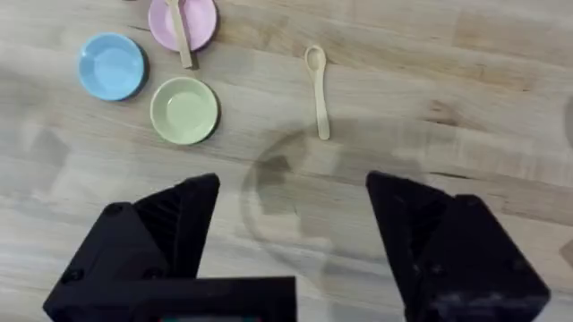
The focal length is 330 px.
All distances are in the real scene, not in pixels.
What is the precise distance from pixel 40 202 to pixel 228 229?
0.235 meters

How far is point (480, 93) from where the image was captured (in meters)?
0.383

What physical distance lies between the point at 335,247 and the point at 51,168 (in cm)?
36.0

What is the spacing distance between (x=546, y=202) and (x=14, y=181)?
0.644 meters

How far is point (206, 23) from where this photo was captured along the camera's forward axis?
37.8 cm

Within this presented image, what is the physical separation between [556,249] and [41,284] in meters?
0.631

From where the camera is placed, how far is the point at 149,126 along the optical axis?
1.297 ft

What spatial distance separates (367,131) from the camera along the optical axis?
389 mm

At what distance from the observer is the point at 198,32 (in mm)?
380

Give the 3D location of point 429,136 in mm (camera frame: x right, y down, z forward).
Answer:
(164, -24, 387)

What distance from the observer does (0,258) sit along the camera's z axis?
408 mm

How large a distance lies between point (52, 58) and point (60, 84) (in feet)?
0.106

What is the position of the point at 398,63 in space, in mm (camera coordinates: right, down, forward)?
(127, -110, 384)

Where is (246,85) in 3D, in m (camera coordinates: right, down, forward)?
(-0.052, -0.085, 0.390)

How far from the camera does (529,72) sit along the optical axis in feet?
1.250

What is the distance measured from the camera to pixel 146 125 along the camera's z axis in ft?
1.297

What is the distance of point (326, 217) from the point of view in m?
0.396

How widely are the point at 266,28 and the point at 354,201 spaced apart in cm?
23.2
